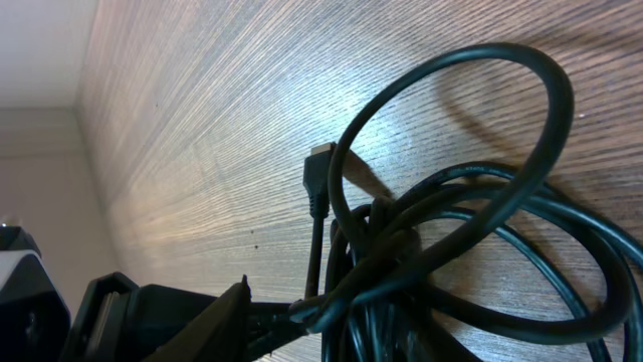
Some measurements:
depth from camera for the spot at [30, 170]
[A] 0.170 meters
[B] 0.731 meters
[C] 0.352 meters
B
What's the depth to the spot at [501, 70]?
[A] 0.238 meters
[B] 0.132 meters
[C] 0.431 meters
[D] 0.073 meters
B
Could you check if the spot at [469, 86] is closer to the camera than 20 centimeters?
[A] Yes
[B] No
A
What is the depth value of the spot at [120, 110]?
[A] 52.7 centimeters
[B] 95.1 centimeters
A
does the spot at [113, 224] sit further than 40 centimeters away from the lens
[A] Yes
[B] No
A
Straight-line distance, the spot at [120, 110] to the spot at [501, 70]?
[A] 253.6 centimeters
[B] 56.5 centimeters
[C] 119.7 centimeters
B
